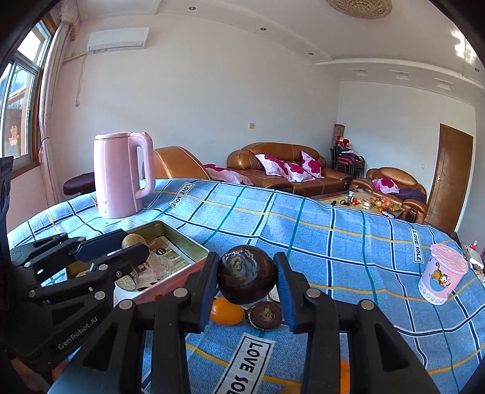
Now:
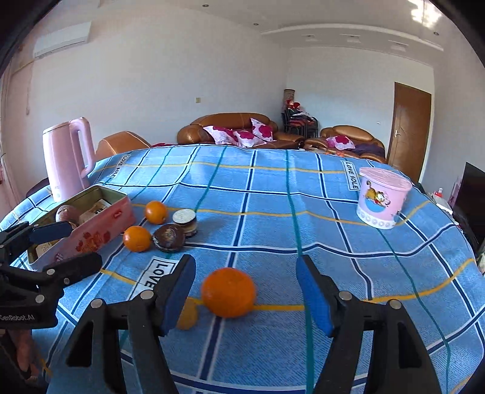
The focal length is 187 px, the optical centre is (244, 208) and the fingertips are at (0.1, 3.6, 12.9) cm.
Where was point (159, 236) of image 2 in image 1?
[256, 315]
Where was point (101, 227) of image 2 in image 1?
[178, 286]
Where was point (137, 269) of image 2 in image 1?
[228, 348]
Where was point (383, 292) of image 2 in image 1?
[432, 366]
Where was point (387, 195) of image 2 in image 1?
[450, 277]
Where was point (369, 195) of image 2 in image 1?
[435, 275]
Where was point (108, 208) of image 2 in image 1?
[188, 268]
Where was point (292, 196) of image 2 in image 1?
[369, 267]
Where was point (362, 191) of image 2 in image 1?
[428, 269]
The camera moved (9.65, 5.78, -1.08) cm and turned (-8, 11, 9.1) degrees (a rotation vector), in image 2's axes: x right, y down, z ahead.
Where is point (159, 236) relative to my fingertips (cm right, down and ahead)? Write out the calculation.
In image 1: (256, 315)
Lens distortion: too large to triangulate
Depth by eye ≈ 20.8 cm
Right of the camera ≈ -10.3 cm
Down from the camera ≈ 3.3 cm
Offset = (right, down, depth) - fingertips = (-10.3, 3.3, 20.8) - (0.1, 3.6, 12.9) = (-10.4, -0.3, 7.9) cm
Is that point where the fingertips would close? no
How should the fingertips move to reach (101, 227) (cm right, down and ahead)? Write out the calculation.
In image 1: (178, 286)
Lens distortion: too large to triangulate
Depth by eye ≈ 20.4 cm
Right of the camera ≈ -20.2 cm
Down from the camera ≈ 2.7 cm
Offset = (right, down, depth) - fingertips = (-20.2, 2.7, 20.4) - (0.1, 3.6, 12.9) = (-20.3, -0.9, 7.5) cm
Is that point where the fingertips would close? no
